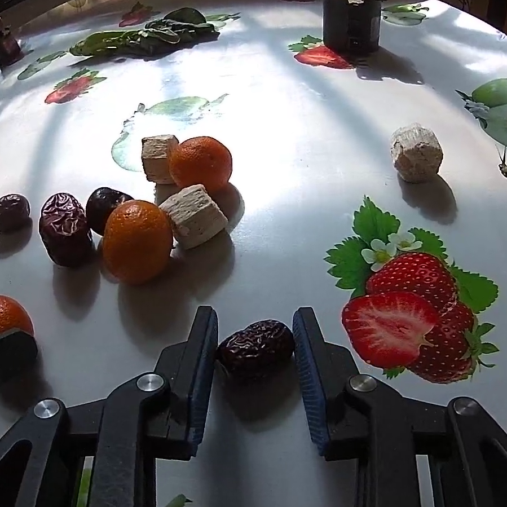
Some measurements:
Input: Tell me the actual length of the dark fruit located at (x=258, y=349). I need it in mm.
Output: 26 mm.
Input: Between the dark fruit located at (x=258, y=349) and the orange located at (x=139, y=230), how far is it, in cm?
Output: 6.3 cm.
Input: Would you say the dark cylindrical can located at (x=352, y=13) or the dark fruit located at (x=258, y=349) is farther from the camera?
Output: The dark cylindrical can.
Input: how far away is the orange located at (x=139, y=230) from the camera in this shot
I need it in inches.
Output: 5.1 in.
